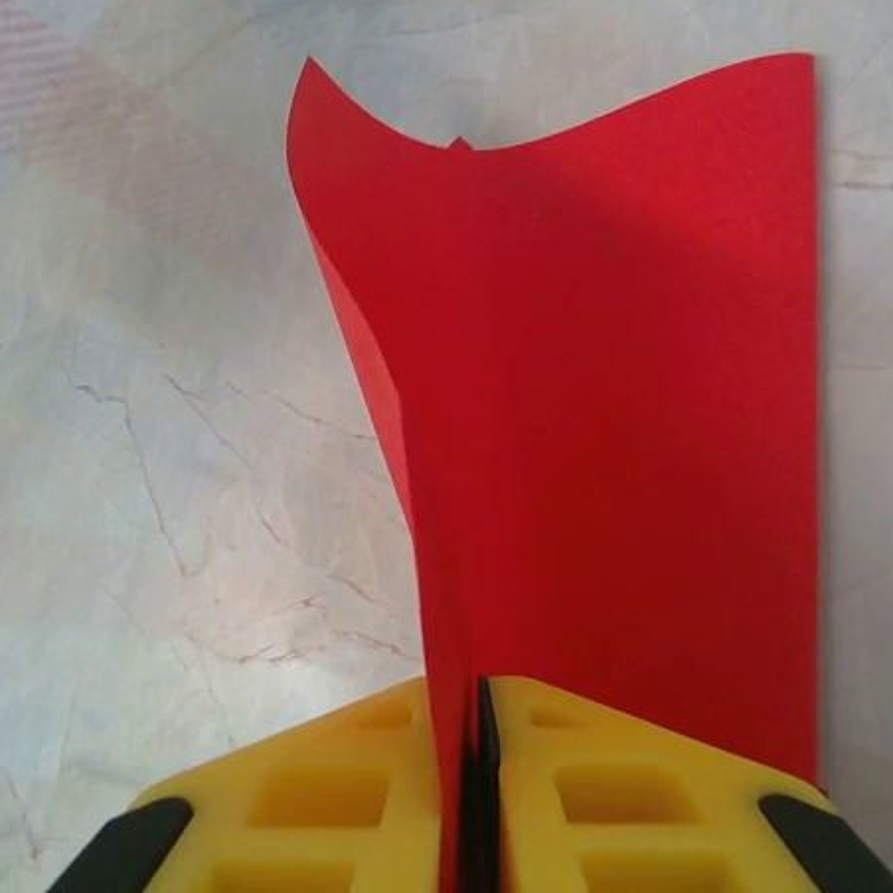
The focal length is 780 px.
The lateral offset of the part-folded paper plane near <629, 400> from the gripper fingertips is 0.022 meters to the right.
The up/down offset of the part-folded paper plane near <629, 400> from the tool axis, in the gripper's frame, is 0.027 meters up.
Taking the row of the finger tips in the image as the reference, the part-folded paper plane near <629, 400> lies above it.
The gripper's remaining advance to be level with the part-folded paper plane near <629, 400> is 0.031 meters.
